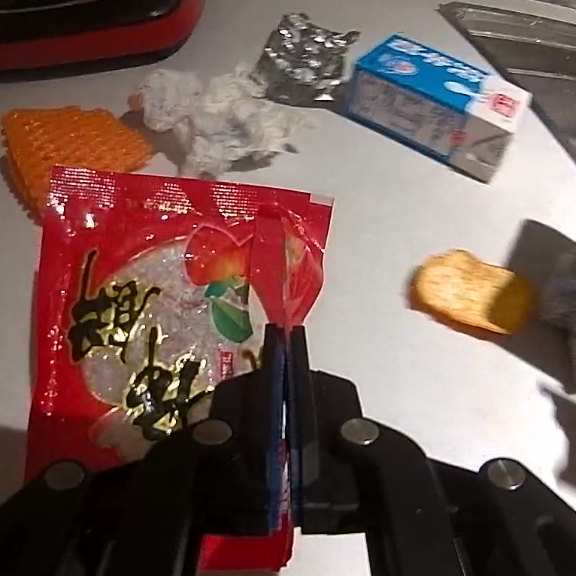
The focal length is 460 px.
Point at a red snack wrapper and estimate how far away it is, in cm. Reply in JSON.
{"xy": [162, 281], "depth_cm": 13.2}
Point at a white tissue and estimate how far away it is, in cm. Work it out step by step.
Location: (220, 122)
Edges: (144, 122), (303, 123)
Apparent span = √((303 - 144)² + (123 - 122)²) = 159 px
Actual span ≈ 8.9 cm
Depth = focal length × actual span / apparent span = 460 × 8.9 / 159 = 25.7 cm
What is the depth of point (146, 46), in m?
0.314
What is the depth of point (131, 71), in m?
0.324
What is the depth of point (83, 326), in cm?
12.6
